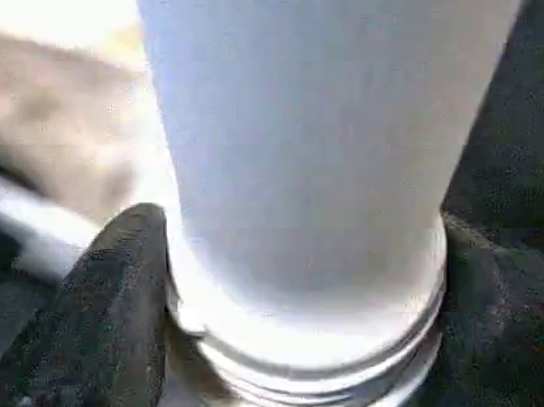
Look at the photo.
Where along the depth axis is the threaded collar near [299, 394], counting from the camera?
around 3.5 in
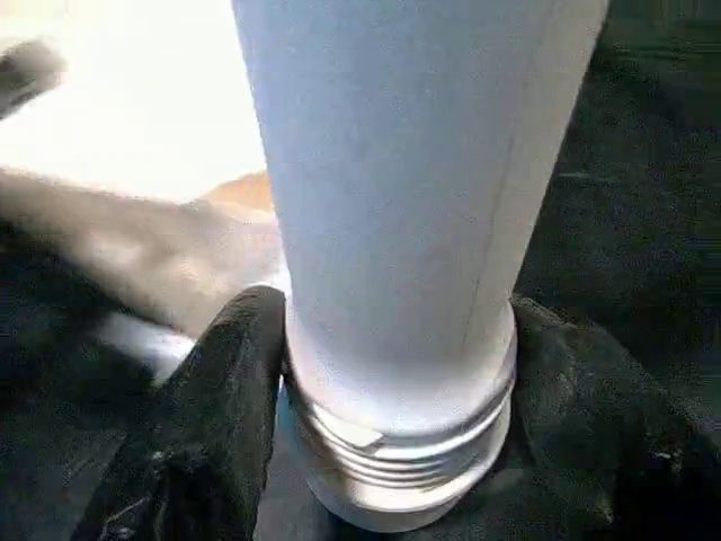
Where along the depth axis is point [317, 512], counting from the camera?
around 4.9 in
